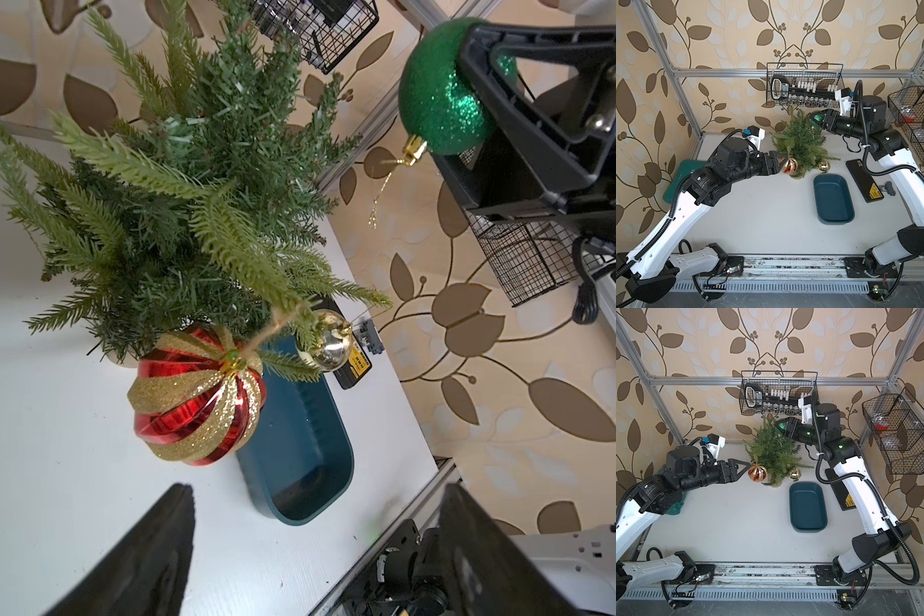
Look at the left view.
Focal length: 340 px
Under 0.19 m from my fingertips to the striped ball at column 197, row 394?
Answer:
Yep.
